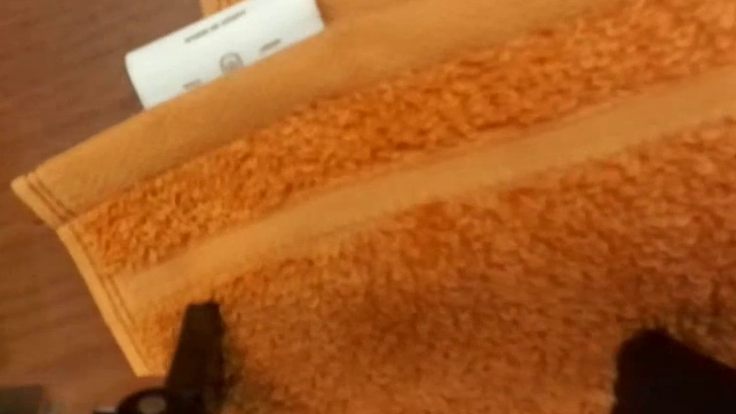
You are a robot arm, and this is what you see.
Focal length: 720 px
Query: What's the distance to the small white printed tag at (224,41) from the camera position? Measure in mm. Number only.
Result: 155
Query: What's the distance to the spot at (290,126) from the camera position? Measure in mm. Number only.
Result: 156
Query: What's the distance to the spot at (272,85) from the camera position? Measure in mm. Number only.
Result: 154
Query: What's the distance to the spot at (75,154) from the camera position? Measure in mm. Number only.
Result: 156
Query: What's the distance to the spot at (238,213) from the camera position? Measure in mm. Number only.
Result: 156
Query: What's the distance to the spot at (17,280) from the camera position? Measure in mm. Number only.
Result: 167
